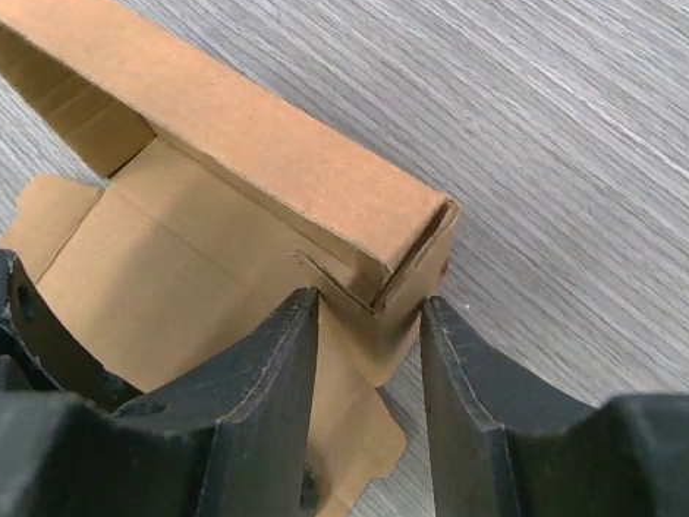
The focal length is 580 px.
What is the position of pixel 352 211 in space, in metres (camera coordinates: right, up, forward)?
(0.002, 0.009, 0.106)

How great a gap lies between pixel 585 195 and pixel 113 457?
0.177m

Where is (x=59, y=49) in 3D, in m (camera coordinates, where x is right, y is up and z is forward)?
(-0.060, 0.045, 0.123)

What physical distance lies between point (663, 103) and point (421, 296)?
11.4 centimetres

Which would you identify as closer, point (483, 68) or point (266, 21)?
point (483, 68)

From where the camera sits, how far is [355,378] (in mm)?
193

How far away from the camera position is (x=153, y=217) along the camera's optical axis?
21.3cm

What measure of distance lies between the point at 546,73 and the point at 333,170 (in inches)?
4.75

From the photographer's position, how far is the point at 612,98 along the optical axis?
188 millimetres

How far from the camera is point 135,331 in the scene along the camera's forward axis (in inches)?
8.10

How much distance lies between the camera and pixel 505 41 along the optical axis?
19.8 centimetres

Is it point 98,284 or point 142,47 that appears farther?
point 98,284

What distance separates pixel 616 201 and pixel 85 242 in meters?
0.188

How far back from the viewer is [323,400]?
0.194 meters

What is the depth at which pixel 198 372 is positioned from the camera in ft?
0.308

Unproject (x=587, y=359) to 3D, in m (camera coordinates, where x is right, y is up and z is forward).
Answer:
(0.077, -0.032, 0.179)

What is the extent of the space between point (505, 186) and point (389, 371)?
0.073m

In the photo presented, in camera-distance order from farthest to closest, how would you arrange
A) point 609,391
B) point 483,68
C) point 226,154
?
1. point 483,68
2. point 609,391
3. point 226,154

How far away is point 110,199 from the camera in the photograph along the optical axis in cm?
21.8

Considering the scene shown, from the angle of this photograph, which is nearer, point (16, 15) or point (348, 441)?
point (16, 15)

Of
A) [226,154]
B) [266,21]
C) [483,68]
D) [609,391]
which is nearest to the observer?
[226,154]

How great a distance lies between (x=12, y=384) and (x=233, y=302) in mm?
100

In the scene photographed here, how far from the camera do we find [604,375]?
0.177m
